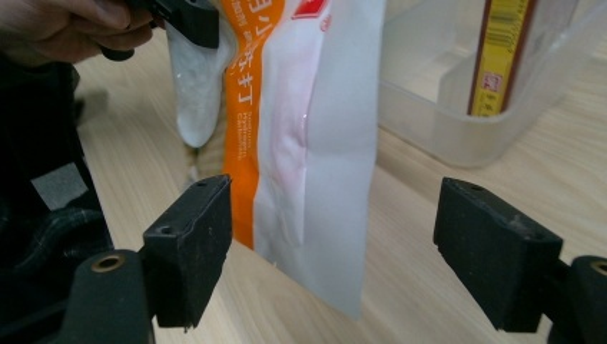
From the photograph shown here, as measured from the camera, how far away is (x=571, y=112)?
22.3 centimetres

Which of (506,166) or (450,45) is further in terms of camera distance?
(450,45)

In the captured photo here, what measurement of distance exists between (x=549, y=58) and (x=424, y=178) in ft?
0.30

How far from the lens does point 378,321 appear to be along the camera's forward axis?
15.9 centimetres

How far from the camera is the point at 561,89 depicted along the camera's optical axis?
224mm

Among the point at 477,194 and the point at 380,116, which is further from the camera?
the point at 380,116

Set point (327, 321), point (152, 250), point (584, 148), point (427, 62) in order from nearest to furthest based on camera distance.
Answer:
point (152, 250)
point (327, 321)
point (584, 148)
point (427, 62)

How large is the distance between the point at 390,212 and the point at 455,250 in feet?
0.35

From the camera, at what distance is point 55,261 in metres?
0.30

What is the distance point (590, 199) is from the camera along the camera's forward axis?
17.9 cm

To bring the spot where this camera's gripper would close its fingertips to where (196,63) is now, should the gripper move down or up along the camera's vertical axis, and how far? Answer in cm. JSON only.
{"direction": "up", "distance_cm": 6.8}

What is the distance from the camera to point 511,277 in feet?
0.23

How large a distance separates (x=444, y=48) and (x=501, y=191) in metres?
0.17

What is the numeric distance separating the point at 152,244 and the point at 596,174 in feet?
0.80

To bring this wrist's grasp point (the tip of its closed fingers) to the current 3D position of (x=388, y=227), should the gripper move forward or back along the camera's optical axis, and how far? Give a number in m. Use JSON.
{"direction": "forward", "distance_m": 0.080}

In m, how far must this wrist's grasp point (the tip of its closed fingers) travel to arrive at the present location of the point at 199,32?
0.11

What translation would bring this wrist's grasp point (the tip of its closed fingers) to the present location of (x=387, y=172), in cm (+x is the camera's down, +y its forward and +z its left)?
(-0.8, 10.8, -5.1)

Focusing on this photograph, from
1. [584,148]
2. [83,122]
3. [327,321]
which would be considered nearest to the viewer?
[327,321]

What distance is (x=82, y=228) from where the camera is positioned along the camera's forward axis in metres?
0.31

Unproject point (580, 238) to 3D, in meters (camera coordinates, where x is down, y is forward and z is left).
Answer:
(0.035, 0.166, -0.150)

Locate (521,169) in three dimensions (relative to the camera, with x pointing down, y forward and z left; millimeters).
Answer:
(-2, 200, -142)

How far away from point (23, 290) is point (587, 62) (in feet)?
1.66

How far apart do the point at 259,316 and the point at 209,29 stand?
0.503ft

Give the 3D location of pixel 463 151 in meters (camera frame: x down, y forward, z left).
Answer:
(-0.013, 0.192, -0.100)

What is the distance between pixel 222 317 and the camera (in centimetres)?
17.6

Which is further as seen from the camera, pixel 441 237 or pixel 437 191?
pixel 437 191

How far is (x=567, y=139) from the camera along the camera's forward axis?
0.21m
